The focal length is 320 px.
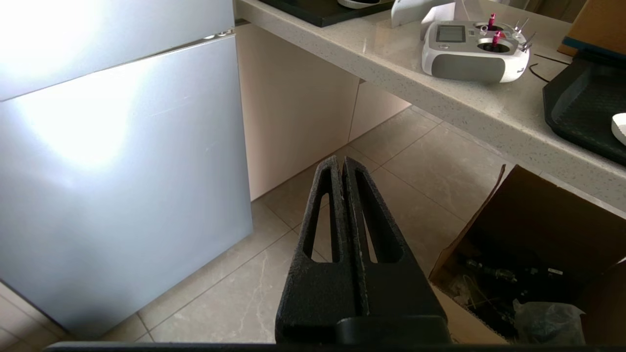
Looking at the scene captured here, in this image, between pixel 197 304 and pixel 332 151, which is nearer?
pixel 197 304

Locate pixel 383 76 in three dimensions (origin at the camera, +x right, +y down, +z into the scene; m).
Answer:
(0.107, -0.157, 0.491)

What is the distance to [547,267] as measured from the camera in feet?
3.27

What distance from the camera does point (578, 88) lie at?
1.488 feet

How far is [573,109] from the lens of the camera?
0.43 meters

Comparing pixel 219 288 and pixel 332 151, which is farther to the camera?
pixel 332 151

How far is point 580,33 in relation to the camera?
55.2 cm

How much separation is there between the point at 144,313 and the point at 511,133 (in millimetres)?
1063

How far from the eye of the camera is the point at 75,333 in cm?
82.1

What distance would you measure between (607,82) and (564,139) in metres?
0.22

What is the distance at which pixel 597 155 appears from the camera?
355mm

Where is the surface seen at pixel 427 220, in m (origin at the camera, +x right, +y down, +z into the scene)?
(0.451, 0.174, 1.253)

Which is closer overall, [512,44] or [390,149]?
[512,44]

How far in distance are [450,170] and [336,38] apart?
3.577 feet

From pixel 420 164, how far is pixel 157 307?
119.5 centimetres

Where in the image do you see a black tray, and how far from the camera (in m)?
[582,108], 0.435 m

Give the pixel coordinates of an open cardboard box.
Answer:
[533,254]

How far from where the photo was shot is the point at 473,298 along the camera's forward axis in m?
0.98

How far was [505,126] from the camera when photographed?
398mm
